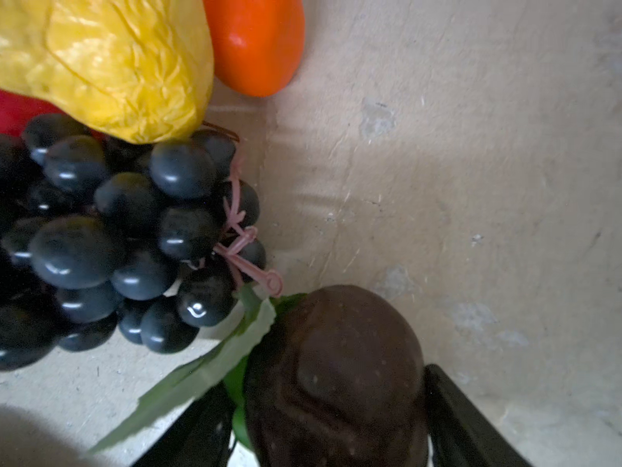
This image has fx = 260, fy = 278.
Q1. Depth check: which is nearer the camera, point (470, 425) or point (238, 222)?
A1. Between point (470, 425) and point (238, 222), the one closer to the camera is point (470, 425).

Q2. Tell which is farther away: point (193, 420) or point (580, 143).
A2. Looking at point (193, 420) and point (580, 143), the one further back is point (580, 143).

Q3. Distance of point (21, 439) from camera < 0.076 meters? True or false?
A3. False.

Q4. I'd like to know the distance between point (470, 425) and point (580, 143). (Unit: m)
A4. The vector from point (470, 425) to point (580, 143) has a length of 0.118 meters.

Q5. Find the distance between point (352, 451) and the camera. (Unit: m)
A5. In camera coordinates, point (352, 451) has a depth of 0.062 meters.

Q6. depth from camera for point (154, 129)
(Unit: m)
A6. The camera sees point (154, 129) at a depth of 0.083 meters.

Q7. What distance separates point (154, 129) from point (238, 222) in m?
A7. The actual distance between point (154, 129) and point (238, 222) is close to 0.035 meters.

